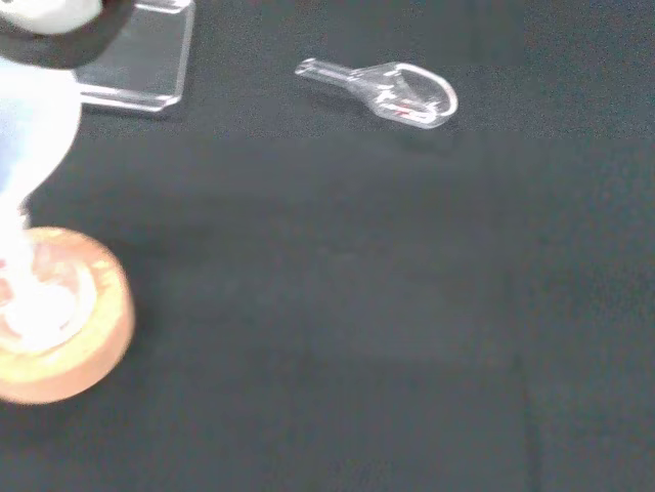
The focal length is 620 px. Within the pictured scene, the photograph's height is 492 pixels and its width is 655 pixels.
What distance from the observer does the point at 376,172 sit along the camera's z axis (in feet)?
1.312

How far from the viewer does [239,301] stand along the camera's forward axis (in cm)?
33.7

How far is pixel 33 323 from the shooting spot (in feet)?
0.917

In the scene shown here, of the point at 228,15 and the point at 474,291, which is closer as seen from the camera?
the point at 474,291

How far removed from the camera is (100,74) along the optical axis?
1.314 feet

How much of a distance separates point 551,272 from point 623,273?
49 mm

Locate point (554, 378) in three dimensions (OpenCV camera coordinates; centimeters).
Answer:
(12.3, 7.3, 34.7)

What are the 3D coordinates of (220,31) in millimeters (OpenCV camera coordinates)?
(-77, -151, 441)

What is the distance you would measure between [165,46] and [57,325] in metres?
0.221

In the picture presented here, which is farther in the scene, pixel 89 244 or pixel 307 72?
pixel 307 72

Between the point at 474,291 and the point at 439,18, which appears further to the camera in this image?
the point at 439,18

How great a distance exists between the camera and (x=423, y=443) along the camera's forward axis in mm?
316

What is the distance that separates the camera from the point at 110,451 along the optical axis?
11.37 inches

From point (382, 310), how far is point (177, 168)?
0.486 ft

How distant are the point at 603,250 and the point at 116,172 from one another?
0.994 ft

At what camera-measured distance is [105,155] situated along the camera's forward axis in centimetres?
37.1

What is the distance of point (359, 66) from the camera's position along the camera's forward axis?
0.448m
